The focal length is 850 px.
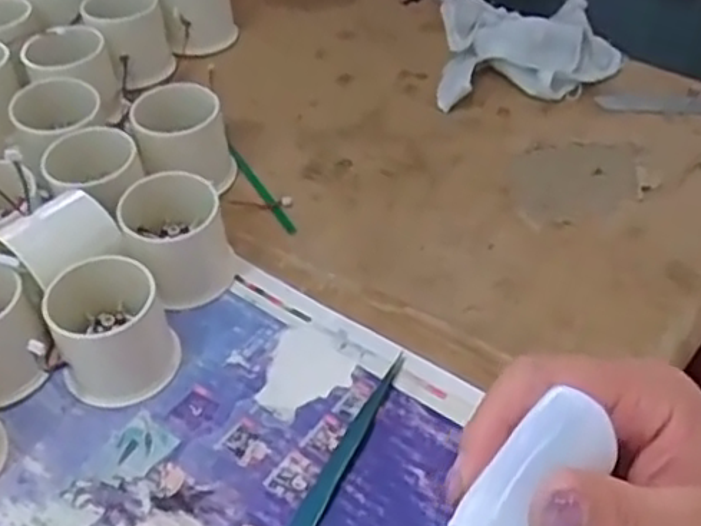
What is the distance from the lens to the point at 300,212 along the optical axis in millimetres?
498

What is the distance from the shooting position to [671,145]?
0.524m

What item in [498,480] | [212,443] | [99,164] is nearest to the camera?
[498,480]

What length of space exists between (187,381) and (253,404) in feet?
0.119

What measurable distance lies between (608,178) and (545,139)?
0.050 meters

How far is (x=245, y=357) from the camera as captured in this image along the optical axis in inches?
16.73

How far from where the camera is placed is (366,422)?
39.6cm

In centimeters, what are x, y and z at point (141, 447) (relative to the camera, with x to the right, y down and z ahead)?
(-9.6, 8.5, 39.1)

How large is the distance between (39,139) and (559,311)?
0.306 meters

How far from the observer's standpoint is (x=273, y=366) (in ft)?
1.379

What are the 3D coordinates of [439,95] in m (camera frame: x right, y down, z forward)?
(0.059, -0.111, 0.570)

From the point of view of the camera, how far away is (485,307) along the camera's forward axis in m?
0.441

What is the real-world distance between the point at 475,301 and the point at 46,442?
22.2 cm

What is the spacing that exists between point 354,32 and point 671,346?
33.5 centimetres

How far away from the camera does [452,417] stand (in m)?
0.393

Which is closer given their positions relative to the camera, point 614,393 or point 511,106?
point 614,393

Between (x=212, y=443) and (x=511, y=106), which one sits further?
(x=511, y=106)

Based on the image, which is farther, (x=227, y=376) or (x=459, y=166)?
(x=459, y=166)

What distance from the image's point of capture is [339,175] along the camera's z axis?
52.3 centimetres

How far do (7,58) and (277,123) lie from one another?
17.2 centimetres

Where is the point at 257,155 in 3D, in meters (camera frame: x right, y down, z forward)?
(-0.058, -0.067, 0.536)

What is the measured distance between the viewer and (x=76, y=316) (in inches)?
16.43

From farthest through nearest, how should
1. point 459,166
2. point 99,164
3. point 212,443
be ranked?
1. point 459,166
2. point 99,164
3. point 212,443
